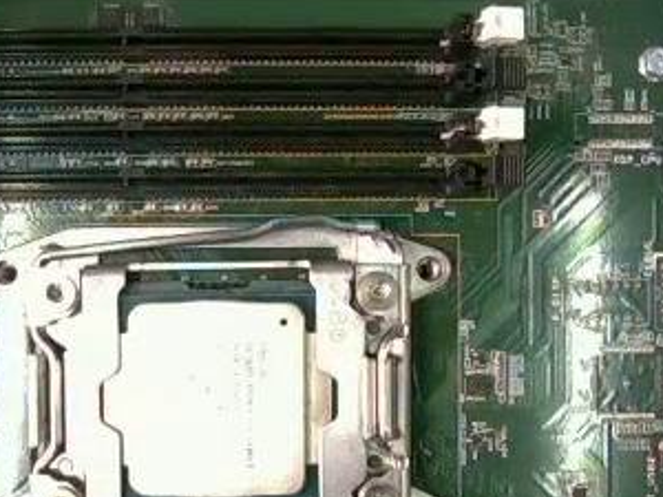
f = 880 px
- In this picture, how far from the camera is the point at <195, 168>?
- 7.7 inches
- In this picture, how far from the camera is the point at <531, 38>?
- 8.1 inches
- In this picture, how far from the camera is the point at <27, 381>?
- 7.3 inches
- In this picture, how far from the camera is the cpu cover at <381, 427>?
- 7.4 inches
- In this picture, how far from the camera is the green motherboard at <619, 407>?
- 7.9 inches
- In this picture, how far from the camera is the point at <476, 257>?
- 7.9 inches
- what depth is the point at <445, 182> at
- 7.7 inches
